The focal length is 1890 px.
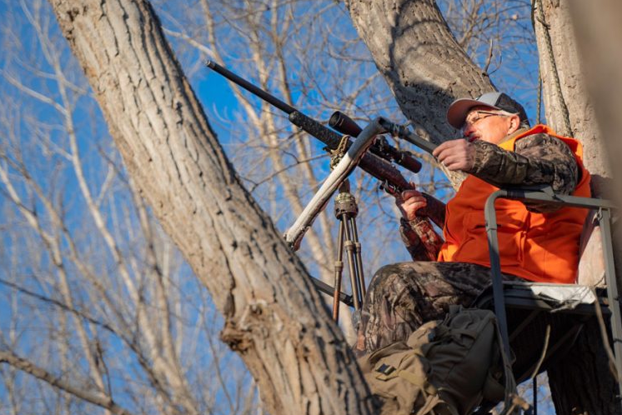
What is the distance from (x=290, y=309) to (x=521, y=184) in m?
2.05

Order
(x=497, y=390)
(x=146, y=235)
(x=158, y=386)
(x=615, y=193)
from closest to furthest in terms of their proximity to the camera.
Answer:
(x=615, y=193) < (x=497, y=390) < (x=158, y=386) < (x=146, y=235)

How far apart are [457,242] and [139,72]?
2645 millimetres

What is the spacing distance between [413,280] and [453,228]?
35.7 inches

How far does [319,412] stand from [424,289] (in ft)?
7.54

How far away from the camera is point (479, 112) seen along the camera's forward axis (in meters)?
7.50

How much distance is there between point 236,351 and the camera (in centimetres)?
423

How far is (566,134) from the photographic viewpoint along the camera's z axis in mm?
8118

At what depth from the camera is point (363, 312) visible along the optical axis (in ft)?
20.8

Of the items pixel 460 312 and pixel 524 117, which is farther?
pixel 524 117

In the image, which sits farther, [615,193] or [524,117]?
[524,117]

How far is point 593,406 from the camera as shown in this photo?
7.02 meters

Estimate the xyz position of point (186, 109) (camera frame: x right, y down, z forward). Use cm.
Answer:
(-30, -24, 463)

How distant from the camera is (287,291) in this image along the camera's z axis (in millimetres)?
4174

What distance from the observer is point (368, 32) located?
9.47 metres

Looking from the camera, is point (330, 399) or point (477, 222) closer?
point (330, 399)

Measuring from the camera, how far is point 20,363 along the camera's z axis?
556cm

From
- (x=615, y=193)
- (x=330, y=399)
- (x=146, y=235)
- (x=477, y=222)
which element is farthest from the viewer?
(x=146, y=235)

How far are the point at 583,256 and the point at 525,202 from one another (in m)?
0.47

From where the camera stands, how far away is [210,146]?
180 inches

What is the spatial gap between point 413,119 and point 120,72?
14.8 feet

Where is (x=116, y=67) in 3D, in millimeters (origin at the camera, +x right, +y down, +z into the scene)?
(-482, -346, 4690)

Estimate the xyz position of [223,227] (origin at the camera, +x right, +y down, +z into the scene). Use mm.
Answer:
(-198, 45, 4300)
